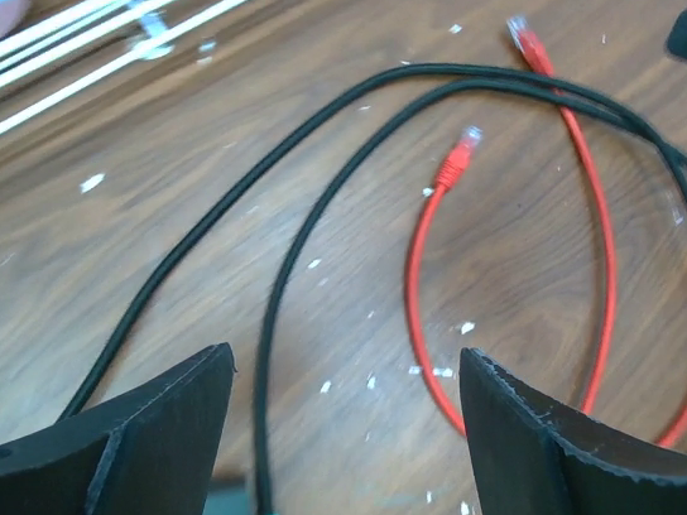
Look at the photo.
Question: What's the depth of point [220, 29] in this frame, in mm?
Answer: 282 millimeters

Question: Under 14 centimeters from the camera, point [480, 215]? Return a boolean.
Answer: false

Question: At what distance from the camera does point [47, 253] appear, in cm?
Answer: 24.9 centimeters

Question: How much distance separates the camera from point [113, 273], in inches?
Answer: 10.0 inches

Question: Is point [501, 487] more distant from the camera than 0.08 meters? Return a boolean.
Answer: true

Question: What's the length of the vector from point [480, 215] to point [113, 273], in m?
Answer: 0.208 meters

